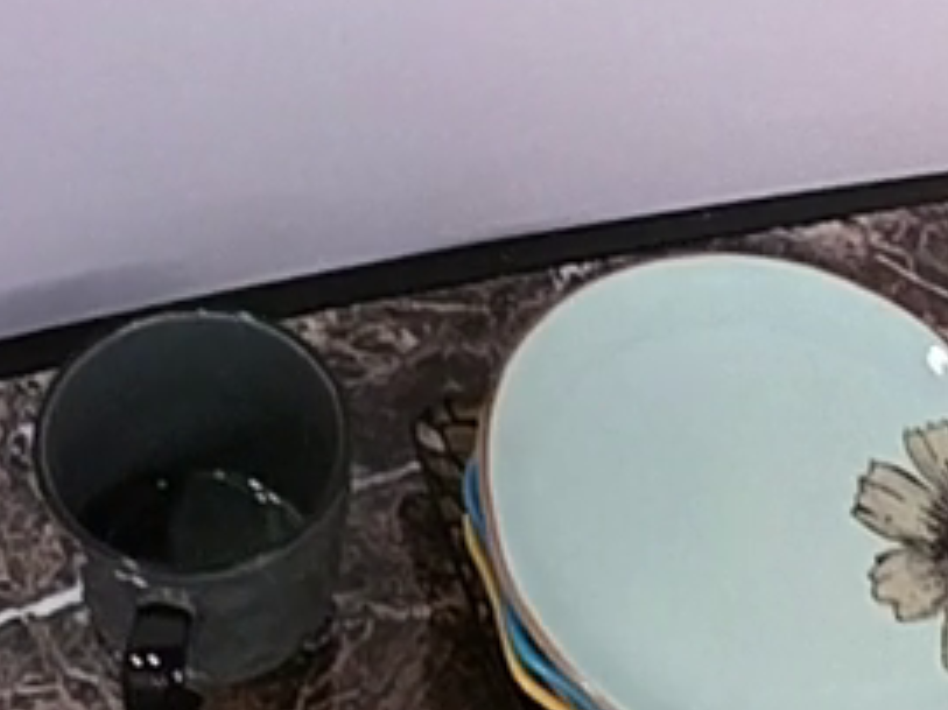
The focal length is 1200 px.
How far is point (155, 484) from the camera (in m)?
0.399
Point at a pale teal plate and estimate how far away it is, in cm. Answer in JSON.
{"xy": [774, 526], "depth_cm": 36.3}
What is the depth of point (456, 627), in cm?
39.7
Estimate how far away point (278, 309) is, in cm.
48.6
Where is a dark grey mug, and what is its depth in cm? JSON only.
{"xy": [194, 449], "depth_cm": 39.7}
